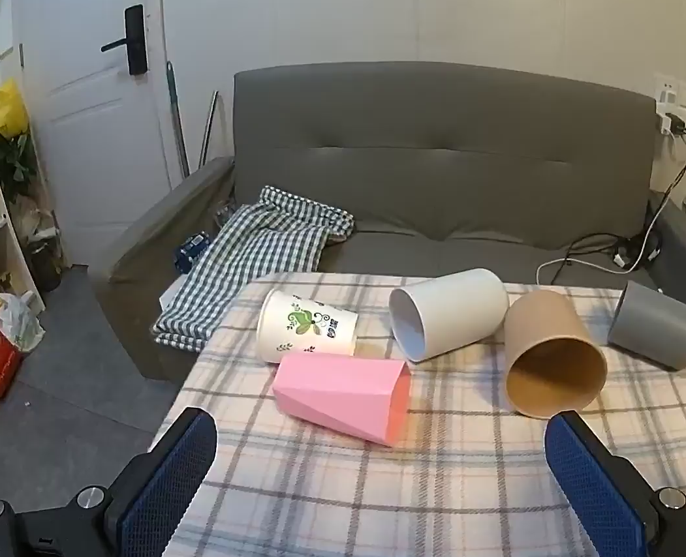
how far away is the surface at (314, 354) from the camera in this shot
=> 31.1 cm.
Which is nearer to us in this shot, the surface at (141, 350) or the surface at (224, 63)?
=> The surface at (141, 350).
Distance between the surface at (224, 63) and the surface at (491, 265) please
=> 96.1 cm.
